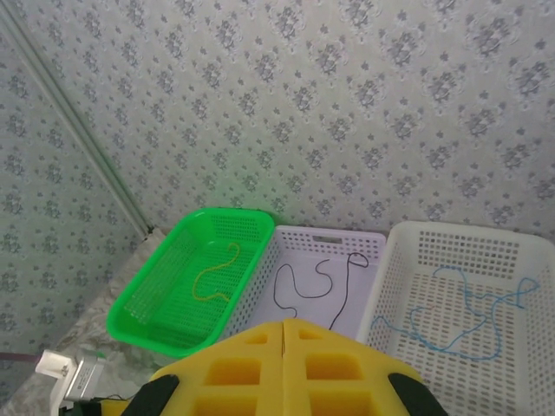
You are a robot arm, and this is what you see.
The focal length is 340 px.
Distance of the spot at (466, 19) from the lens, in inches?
Looks like 18.1 in.

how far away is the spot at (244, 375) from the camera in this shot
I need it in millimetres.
Close to 73 mm.

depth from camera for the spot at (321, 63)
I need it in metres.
It's 0.567 m away.

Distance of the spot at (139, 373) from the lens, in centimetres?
Looks like 67.2 cm.

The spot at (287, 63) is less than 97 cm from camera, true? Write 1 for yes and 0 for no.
1

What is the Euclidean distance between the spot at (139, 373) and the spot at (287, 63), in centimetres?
Looks like 65.8 cm.

